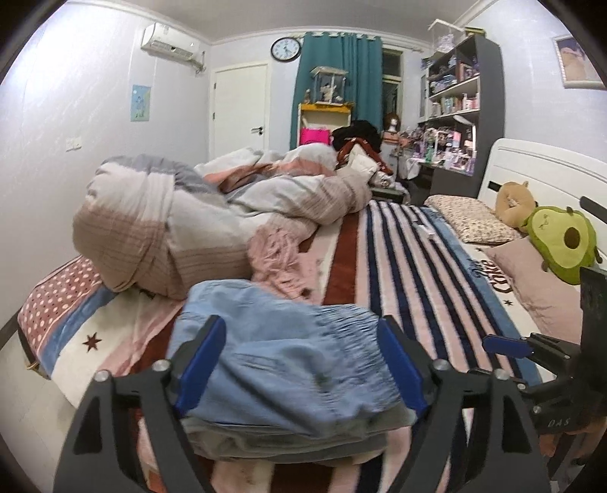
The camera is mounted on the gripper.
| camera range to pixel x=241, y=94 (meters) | 2.61 |
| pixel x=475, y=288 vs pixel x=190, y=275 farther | pixel x=475, y=288 |
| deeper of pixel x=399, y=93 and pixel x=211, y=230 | pixel x=399, y=93 |
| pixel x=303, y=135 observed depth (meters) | 2.54 |
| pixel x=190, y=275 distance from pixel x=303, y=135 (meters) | 2.58 |
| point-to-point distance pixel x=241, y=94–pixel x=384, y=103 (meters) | 1.95 |
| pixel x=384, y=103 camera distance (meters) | 2.42 |
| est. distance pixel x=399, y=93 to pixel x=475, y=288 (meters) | 2.91 |
